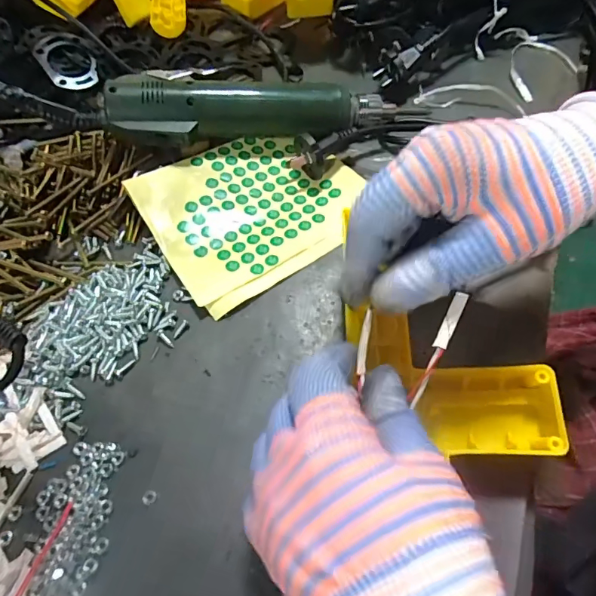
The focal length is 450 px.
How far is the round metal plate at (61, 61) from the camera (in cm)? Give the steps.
Edge pixels: (49, 34), (86, 89)
Actual size ≈ 6.2 cm
Size in pixels = √((86 − 49)² + (89 − 34)²) = 66 px
Depth = focal length × actual size ÷ size in pixels = 450 × 6.2 ÷ 66 = 42.3 cm
